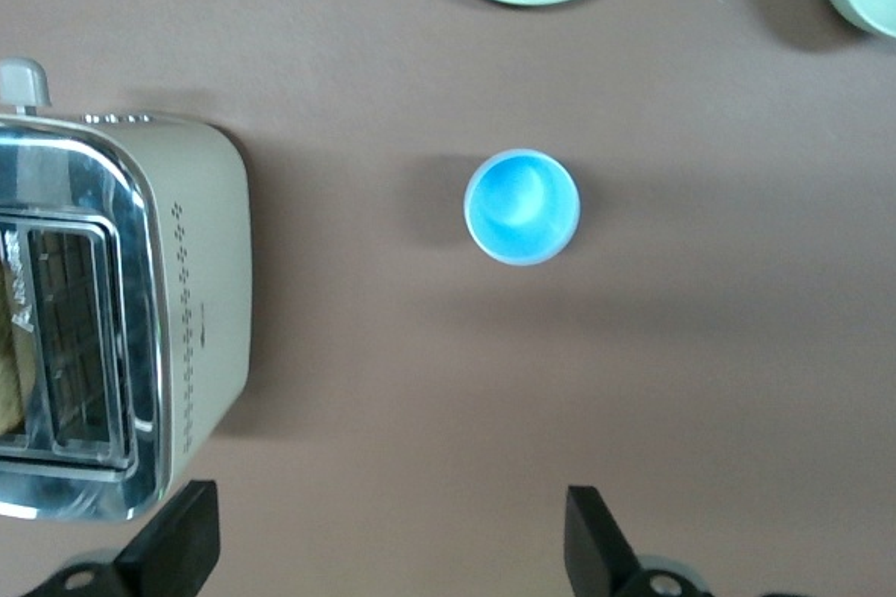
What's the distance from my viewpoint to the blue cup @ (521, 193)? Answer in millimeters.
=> 462 mm
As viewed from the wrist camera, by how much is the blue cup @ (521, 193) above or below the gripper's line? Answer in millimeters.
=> 115 mm up
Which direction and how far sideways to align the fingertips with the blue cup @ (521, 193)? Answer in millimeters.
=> 82 mm right
